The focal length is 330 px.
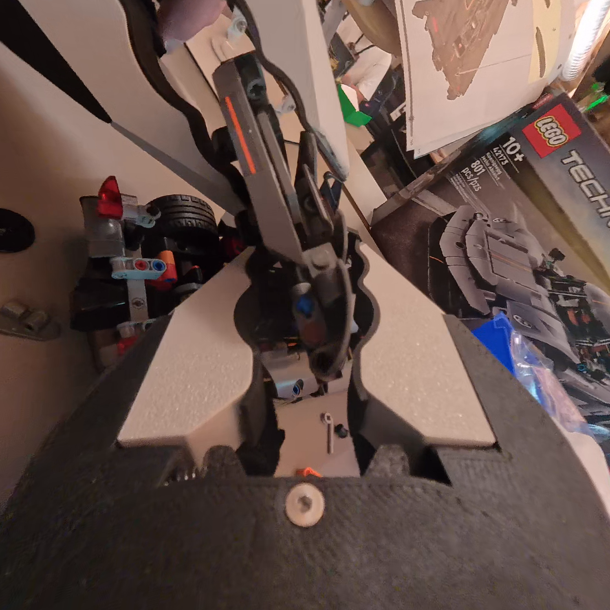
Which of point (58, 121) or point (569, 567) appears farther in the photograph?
point (58, 121)

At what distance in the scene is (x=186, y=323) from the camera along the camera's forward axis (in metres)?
0.090

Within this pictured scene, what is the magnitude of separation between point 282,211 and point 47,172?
17.3 cm

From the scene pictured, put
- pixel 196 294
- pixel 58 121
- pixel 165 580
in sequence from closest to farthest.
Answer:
pixel 165 580
pixel 196 294
pixel 58 121

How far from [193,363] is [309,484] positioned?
39mm

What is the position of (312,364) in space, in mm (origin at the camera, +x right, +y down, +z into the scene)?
(2, 16, 95)

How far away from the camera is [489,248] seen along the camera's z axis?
15.79 inches

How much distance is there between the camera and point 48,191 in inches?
6.83

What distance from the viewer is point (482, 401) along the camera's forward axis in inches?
2.80

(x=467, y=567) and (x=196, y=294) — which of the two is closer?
(x=467, y=567)

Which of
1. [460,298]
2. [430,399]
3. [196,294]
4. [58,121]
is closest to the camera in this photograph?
[430,399]

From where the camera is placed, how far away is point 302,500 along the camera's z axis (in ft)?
0.180

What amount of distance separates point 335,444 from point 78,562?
0.702 ft

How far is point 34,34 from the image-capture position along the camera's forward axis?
0.093 meters

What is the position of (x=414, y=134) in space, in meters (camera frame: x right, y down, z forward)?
(0.104, -0.164, 0.299)

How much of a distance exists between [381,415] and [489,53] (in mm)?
372

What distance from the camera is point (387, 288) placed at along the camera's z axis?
103 mm

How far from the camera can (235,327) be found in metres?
0.089

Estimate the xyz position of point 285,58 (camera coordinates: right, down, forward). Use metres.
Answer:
(-0.006, -0.078, 0.097)

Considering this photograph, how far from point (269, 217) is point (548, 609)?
8.2 centimetres

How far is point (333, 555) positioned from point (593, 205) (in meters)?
0.442

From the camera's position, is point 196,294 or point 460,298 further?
point 460,298

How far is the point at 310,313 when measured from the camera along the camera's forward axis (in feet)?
0.271
